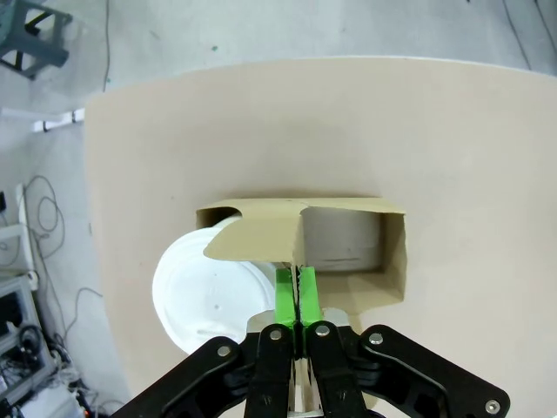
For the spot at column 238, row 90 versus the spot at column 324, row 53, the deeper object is the spot at column 324, row 53.
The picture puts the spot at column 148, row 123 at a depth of thirty-six centimetres.
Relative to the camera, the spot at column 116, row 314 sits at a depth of forty centimetres.
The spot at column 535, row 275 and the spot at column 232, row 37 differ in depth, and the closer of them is the spot at column 535, row 275.
